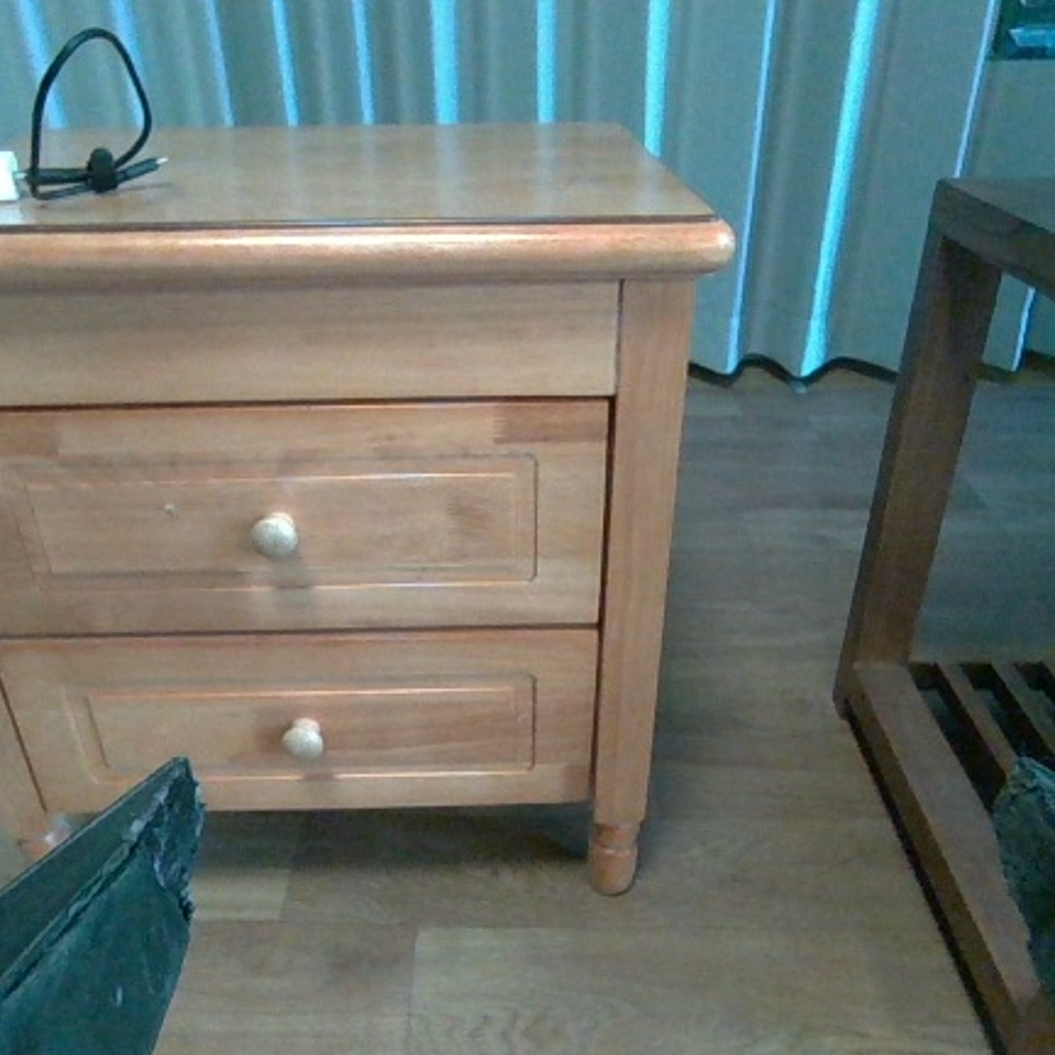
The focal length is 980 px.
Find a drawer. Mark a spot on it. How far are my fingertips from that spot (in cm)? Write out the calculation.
Where the fingertips would meet: pixel (576, 782), depth ≈ 10.0 cm
Drawer: pixel (426, 716), depth ≈ 62.6 cm
Forward = object depth − fingertip depth = 62.6 − 10.0 = 52.6 cm
Right of the fingertips ≈ -5.5 cm
Down from the fingertips ≈ 7.6 cm
Straight-line distance = √(forward² + right² + down²) = √(52.6² + (-5.5)² + 7.6²) = 53.4 cm
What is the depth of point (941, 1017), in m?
0.65
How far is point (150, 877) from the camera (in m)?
0.09
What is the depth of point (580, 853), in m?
0.77
